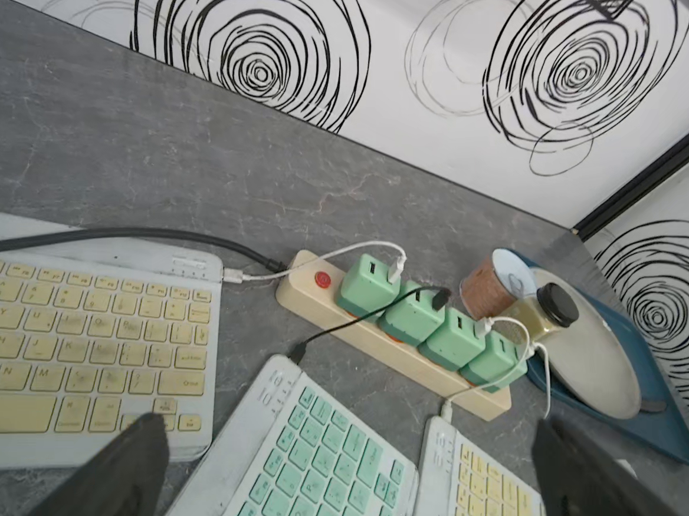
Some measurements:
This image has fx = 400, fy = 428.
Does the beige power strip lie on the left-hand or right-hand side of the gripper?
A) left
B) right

A

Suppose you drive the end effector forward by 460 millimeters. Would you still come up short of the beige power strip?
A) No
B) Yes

A

